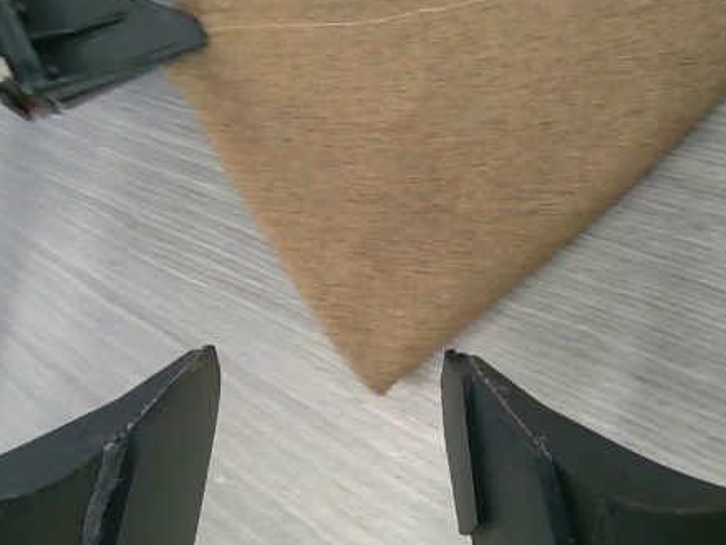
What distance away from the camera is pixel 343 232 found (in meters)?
0.28

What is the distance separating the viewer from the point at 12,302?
446mm

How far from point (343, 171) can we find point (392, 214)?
0.104 ft

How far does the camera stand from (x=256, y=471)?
12.37 inches

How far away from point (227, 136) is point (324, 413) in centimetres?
14.1

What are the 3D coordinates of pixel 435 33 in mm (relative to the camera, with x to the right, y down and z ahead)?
(29, -95, 263)

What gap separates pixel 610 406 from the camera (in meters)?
0.23

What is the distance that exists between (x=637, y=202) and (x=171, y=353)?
0.25m

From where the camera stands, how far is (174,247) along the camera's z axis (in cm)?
35.5

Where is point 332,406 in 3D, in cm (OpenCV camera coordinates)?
(-1.4, 6.1, 29.1)

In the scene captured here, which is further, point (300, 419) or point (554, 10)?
point (300, 419)

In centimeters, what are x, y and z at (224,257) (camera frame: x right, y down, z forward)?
(-7.1, -0.8, 33.3)

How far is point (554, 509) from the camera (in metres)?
0.08

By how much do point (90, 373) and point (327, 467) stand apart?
0.607ft

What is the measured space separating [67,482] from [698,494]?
0.228 feet

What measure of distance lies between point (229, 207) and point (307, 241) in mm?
67

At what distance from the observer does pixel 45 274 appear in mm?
425

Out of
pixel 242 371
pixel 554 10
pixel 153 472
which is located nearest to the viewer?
pixel 153 472

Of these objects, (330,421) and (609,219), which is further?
(330,421)

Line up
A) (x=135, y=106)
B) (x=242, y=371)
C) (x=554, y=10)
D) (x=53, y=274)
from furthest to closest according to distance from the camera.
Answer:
1. (x=53, y=274)
2. (x=135, y=106)
3. (x=242, y=371)
4. (x=554, y=10)

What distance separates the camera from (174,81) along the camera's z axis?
333 millimetres

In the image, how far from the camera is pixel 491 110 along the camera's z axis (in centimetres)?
24.7

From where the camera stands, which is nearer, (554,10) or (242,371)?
(554,10)
